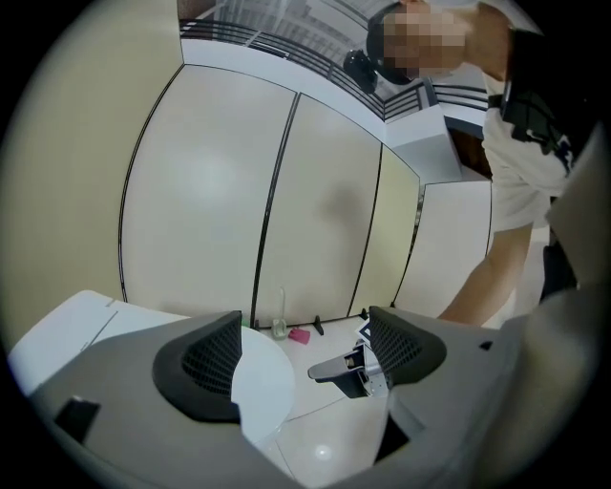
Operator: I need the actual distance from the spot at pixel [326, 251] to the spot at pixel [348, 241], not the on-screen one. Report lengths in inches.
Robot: 8.9 inches
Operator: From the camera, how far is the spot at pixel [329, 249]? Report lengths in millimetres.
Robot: 1073 millimetres
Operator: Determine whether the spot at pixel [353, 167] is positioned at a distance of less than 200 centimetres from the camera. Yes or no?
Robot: yes
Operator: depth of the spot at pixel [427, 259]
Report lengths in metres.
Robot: 1.395 metres
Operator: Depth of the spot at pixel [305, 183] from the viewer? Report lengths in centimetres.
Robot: 91.0 centimetres
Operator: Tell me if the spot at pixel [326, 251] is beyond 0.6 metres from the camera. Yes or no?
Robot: yes
